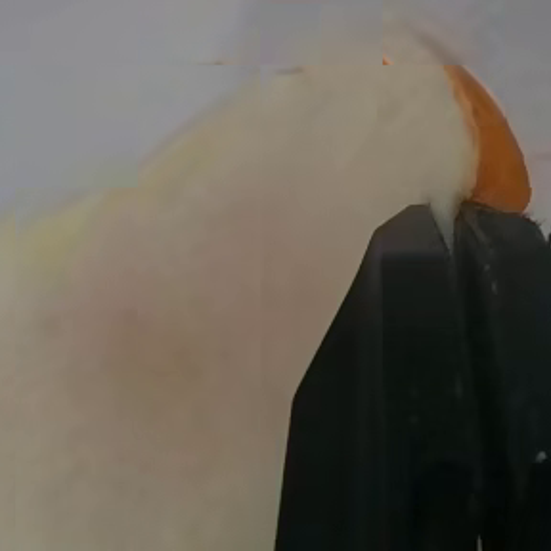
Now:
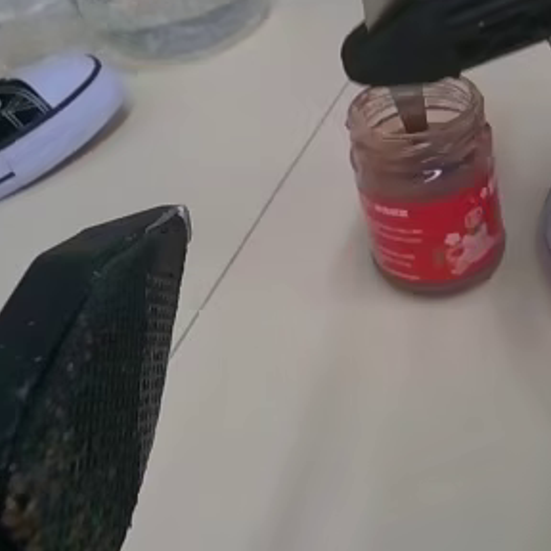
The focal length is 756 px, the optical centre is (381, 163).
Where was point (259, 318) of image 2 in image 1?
out of view
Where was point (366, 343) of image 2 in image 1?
out of view
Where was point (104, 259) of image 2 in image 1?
on the gripper
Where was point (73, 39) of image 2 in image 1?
out of view
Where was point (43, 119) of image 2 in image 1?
out of view
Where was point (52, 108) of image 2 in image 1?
out of view
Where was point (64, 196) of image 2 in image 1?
out of view
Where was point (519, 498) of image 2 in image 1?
[209, 1]
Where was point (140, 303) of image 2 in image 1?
on the gripper
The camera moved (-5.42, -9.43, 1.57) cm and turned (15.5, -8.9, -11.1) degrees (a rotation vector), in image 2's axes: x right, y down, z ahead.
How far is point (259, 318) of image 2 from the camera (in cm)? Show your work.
In image 1: out of view, so can't triangulate
Estimated depth ≈ 31.8 cm
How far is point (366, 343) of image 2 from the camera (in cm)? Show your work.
In image 1: out of view, so can't triangulate
Estimated depth ≈ 29.6 cm
